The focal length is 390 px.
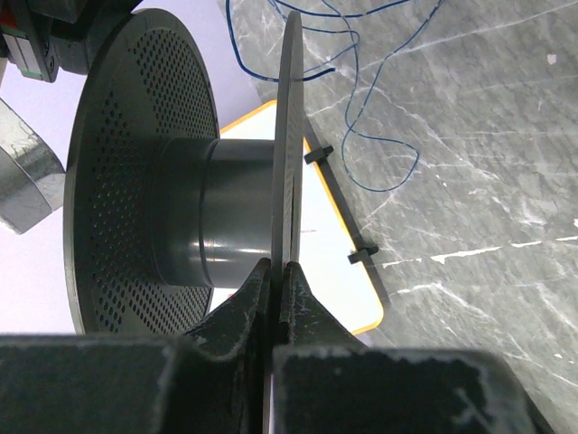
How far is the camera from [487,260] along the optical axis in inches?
13.89

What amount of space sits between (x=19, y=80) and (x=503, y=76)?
2.238 feet

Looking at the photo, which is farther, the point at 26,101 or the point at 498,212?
the point at 26,101

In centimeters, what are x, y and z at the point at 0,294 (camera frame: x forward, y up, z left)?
(57.5, -11.3, 42.3)

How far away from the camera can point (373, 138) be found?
439mm

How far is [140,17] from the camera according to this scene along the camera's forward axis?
157 mm

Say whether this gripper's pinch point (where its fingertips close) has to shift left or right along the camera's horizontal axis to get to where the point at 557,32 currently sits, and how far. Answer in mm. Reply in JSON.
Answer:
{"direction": "right", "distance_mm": 165}

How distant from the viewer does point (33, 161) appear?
10.5cm

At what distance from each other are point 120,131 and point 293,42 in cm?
7.1

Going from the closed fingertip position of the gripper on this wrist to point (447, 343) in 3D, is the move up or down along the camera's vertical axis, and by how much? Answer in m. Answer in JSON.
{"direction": "down", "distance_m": 0.134}

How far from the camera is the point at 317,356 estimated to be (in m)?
0.033

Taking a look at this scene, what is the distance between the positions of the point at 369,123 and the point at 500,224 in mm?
182

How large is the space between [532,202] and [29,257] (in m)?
0.651

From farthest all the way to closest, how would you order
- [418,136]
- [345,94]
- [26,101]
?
[26,101] → [345,94] → [418,136]

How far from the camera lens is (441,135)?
34.7cm

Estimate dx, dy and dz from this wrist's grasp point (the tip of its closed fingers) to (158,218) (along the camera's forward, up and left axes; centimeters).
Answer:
(1.7, 1.8, 5.3)

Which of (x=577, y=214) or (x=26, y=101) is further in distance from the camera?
(x=26, y=101)

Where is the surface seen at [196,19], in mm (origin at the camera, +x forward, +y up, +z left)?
(711, 359, 168)

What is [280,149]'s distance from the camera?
0.120 meters

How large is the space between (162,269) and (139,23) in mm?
101

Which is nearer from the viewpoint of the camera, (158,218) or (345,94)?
(158,218)

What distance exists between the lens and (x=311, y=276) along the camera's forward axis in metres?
0.561

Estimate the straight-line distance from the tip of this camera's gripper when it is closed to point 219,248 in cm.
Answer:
3.5

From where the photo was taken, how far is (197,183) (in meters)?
0.171

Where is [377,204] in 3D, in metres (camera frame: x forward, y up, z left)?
(0.488, 0.015, -0.111)

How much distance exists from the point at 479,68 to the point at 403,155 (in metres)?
0.129

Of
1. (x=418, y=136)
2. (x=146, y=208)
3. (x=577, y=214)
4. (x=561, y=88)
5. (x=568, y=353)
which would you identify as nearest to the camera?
(x=146, y=208)
